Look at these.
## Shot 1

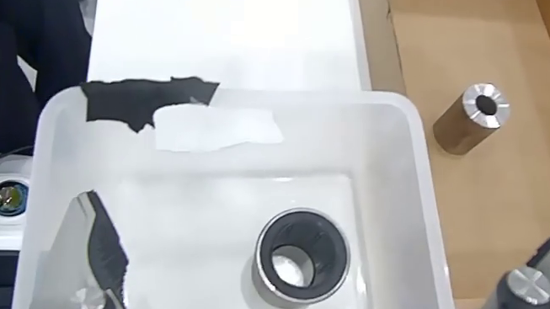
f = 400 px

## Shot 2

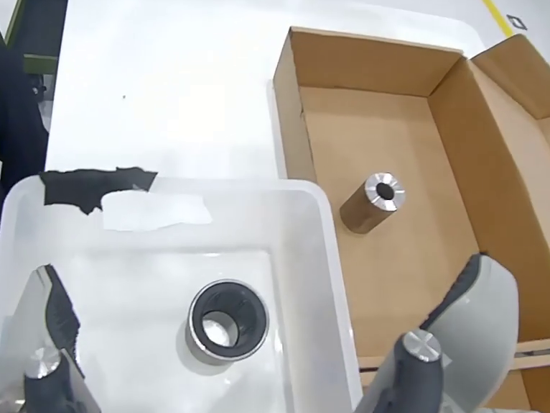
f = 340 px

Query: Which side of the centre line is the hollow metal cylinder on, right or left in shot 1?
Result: Right
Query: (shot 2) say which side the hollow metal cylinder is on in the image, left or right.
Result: Right
